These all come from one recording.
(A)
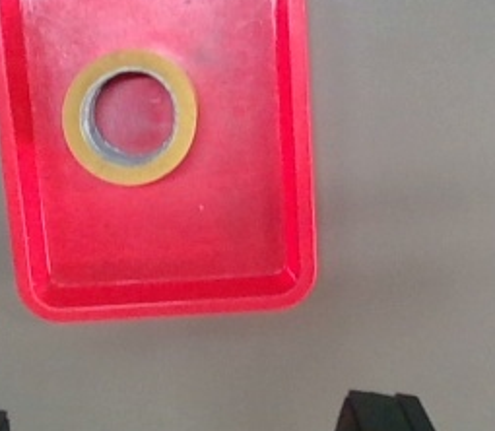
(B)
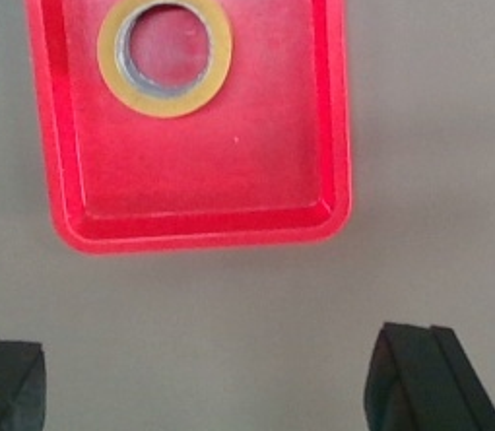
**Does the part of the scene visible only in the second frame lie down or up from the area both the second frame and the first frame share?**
Down

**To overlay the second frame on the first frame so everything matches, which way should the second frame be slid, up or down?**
Down

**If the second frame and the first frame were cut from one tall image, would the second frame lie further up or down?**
Down

